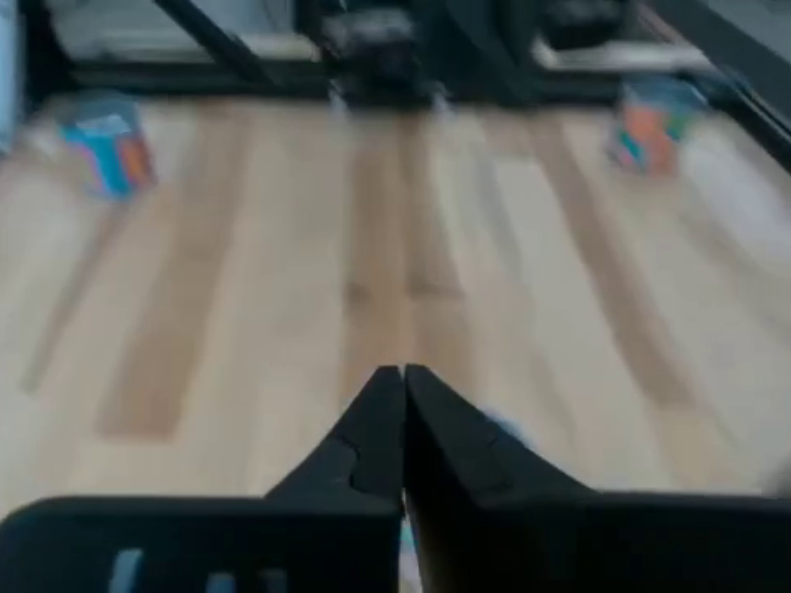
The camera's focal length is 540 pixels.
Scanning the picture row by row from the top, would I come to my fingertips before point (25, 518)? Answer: Yes.
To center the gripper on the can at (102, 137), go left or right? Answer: Easy: left.
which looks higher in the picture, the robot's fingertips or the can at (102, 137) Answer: In the picture, the can at (102, 137) appears higher than the robot's fingertips.
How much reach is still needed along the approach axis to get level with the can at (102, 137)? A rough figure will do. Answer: Around 13in to go.
